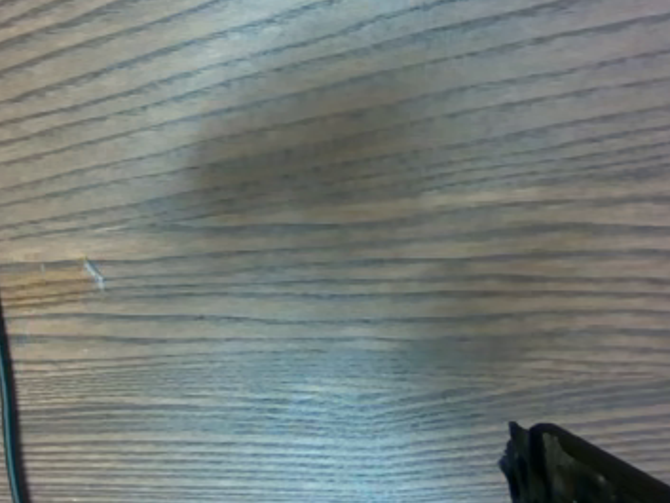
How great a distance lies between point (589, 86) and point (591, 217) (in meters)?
0.042

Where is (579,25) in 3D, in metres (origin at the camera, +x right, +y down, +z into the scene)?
(0.073, -0.069, 0.201)

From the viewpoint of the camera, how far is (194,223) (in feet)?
0.716

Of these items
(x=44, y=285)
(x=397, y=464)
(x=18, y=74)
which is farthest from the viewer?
(x=397, y=464)

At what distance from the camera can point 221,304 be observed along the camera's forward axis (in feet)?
0.747

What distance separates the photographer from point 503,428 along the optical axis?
0.241m

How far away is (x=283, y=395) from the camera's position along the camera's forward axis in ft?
0.781

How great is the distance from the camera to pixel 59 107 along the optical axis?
0.206 m

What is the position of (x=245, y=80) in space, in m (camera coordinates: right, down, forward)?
(-0.030, -0.058, 0.204)

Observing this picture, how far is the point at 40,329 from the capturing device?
23.1cm

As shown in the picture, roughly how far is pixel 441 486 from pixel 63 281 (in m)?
0.165

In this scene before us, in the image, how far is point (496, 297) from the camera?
22.7 cm

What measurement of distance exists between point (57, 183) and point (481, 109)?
150 millimetres

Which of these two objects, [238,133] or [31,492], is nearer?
[238,133]

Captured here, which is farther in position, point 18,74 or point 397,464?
point 397,464

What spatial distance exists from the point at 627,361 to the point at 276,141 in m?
0.142

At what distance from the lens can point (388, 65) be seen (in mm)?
204

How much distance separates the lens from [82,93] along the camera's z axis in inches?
8.05

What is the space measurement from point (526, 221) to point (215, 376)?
0.410ft

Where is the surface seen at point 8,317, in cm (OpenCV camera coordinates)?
(-13.1, 2.7, 22.9)

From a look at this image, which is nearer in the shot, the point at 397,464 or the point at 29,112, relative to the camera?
the point at 29,112

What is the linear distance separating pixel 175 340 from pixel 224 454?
2.05 inches

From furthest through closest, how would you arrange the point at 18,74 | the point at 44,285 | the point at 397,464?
1. the point at 397,464
2. the point at 44,285
3. the point at 18,74
